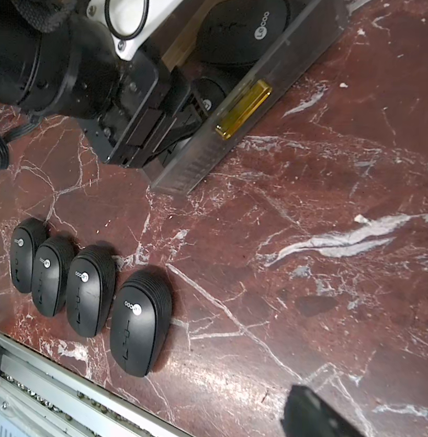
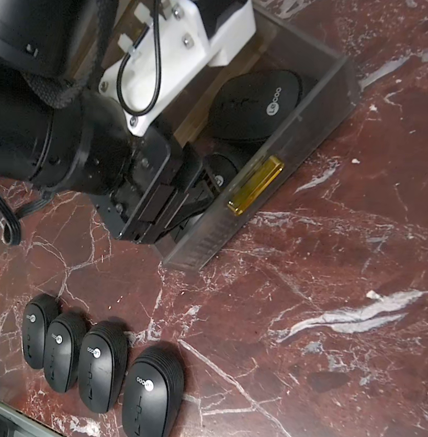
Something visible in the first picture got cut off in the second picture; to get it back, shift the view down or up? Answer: Down
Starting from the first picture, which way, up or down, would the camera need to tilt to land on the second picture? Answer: Up
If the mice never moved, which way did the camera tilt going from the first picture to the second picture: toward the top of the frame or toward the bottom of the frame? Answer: Toward the top of the frame
